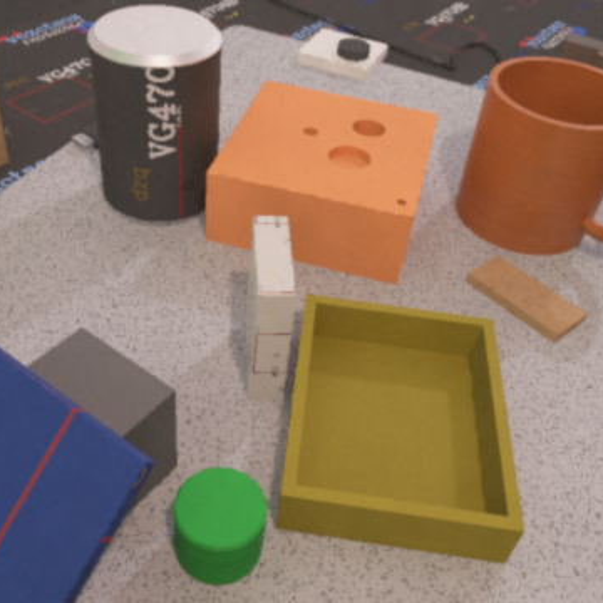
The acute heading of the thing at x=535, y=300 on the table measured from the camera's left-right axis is 48°.
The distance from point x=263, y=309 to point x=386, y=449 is 90 mm.
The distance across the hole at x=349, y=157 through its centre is 26 mm.
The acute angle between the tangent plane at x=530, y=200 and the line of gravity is 1°.
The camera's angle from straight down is 47°.
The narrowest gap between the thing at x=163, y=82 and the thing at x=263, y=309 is 91 mm.
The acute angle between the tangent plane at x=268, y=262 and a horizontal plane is 0°.
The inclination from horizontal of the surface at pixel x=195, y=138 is 90°.
